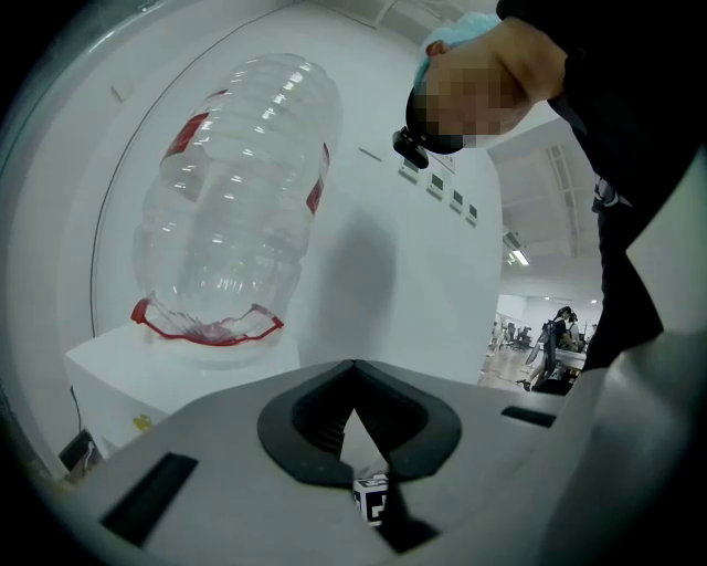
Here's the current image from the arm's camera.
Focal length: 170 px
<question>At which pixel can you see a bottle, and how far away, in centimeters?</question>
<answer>column 239, row 199, 13.6 cm</answer>
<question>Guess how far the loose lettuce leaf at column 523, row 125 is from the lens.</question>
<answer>I can't spot any loose lettuce leaf.</answer>
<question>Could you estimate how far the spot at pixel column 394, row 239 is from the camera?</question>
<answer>It's about 48.9 cm away.</answer>
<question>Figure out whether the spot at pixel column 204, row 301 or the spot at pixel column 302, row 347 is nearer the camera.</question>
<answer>The nearer one is the spot at pixel column 204, row 301.</answer>
